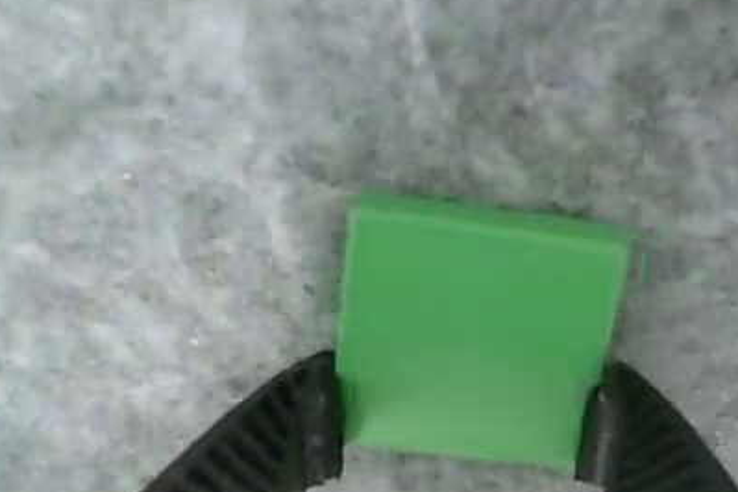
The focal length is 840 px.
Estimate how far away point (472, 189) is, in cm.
11.5
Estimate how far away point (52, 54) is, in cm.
11.0
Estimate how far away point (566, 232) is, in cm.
11.0
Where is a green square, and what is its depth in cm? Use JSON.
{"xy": [483, 319], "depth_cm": 11.1}
